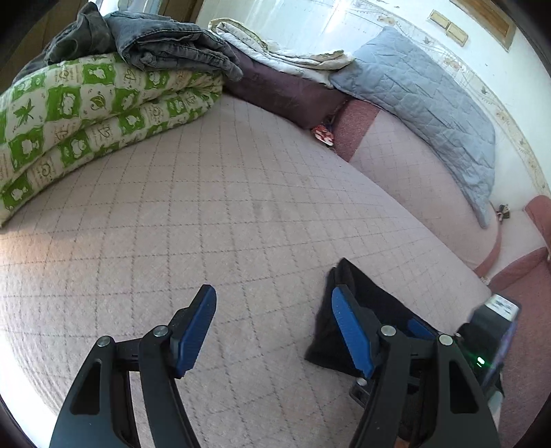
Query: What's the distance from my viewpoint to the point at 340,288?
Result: 104 mm
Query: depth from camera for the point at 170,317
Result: 143 mm
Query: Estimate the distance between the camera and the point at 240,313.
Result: 173 mm
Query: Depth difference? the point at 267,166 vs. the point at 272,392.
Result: 201 mm
